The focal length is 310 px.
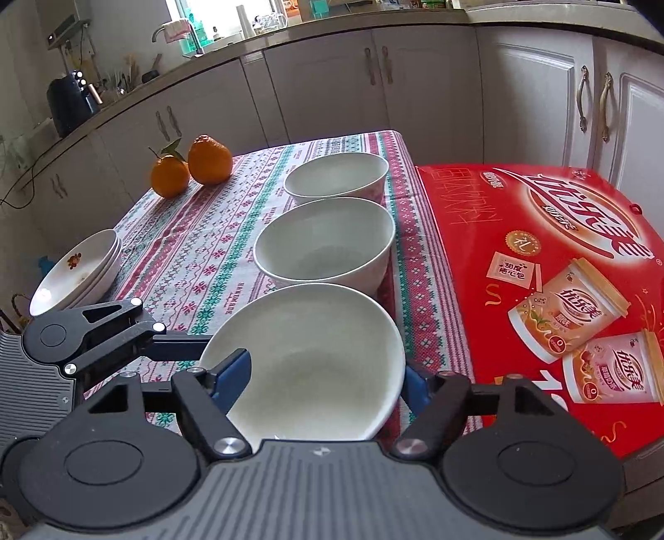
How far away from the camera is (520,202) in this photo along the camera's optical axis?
0.306 m

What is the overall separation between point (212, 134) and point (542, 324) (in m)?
1.219

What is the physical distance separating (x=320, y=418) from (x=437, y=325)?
111 mm

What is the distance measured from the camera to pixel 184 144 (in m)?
1.082

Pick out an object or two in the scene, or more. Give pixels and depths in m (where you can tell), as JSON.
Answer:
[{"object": "patterned cloth", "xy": [199, 232], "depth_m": 0.391}, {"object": "tap", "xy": [155, 35]}, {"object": "long counter", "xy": [332, 25], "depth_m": 0.736}]

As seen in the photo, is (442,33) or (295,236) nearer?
(295,236)

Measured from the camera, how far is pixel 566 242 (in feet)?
0.812

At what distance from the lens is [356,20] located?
71.6 cm

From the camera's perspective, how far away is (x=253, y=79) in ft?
2.971

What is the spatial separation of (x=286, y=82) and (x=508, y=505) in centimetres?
116.6

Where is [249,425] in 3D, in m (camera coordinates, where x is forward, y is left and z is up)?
(0.138, 0.035, -0.069)

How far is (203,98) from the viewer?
94.6cm

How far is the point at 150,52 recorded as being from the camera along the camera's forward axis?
3.666 feet

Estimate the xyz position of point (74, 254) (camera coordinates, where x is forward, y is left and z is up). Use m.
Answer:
(0.391, 0.409, 0.050)

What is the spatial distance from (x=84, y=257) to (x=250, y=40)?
882 millimetres

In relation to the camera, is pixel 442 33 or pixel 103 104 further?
pixel 103 104

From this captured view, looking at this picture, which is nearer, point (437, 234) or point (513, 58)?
point (437, 234)

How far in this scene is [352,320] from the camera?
155 millimetres
